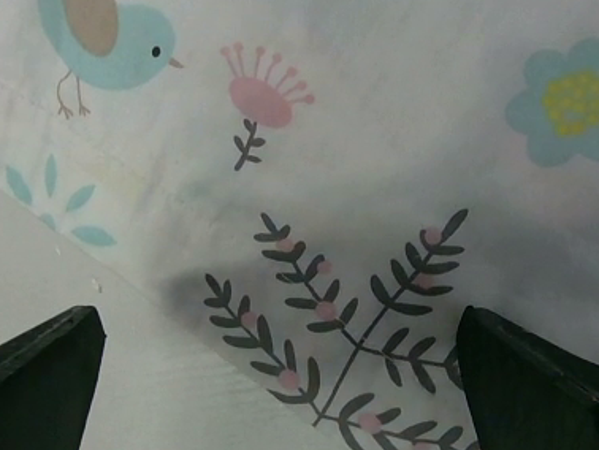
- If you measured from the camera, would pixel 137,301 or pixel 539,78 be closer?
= pixel 539,78
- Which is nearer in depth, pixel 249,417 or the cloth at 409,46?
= cloth at 409,46
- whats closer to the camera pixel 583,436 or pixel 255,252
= pixel 583,436
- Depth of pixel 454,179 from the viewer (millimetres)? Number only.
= 142
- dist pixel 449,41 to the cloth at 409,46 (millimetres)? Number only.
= 8
